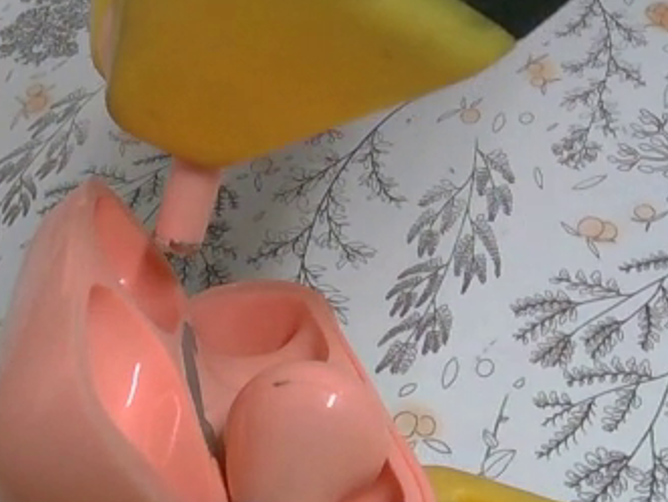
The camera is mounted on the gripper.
Q: Which is farther from the spot the photo was taken from, the spot at pixel column 628, row 287 or the spot at pixel column 539, row 95?
A: spot at pixel column 539, row 95
Q: Which is the more faraway one, the spot at pixel column 602, row 222 or the spot at pixel column 428, row 458?
A: spot at pixel column 602, row 222
Q: Along the viewing direction, how far away is the spot at pixel column 247, row 117? (Unit: inches) Leave out the unit.
A: 3.1
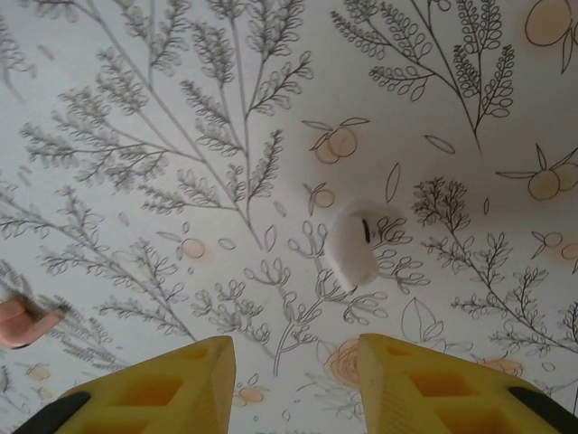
Q: Which is farther from the spot the photo was taken from, the spot at pixel column 321, row 413 or the spot at pixel column 27, row 231?
A: spot at pixel column 321, row 413
Q: Which is the more faraway one, the spot at pixel column 330, row 178 or the spot at pixel column 309, row 331?
A: spot at pixel column 309, row 331
Q: Along the viewing direction, how far away is the spot at pixel column 277, row 344? (Unit: inches) Leave out the unit.
A: 6.3
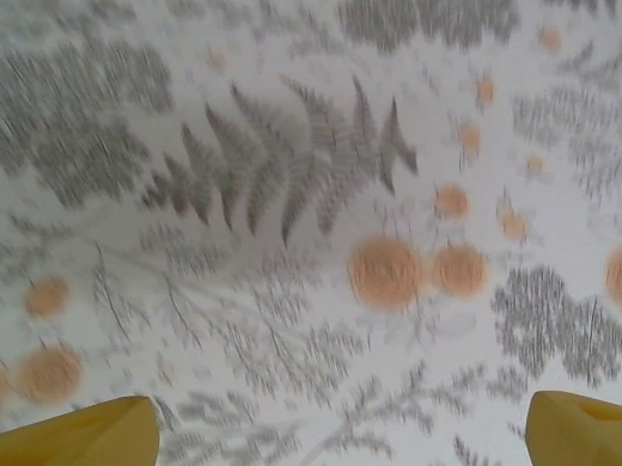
Q: Which is farther from the spot the photo was taken from, the spot at pixel column 49, row 38 or the spot at pixel column 395, row 362?
A: spot at pixel column 49, row 38
Q: Which is the more faraway one, the spot at pixel column 345, row 81 or the spot at pixel column 207, row 402?
A: spot at pixel column 345, row 81
Q: Along the viewing direction, how far away is the spot at pixel column 67, row 336? (Unit: inches) Leave out the unit.
A: 9.3
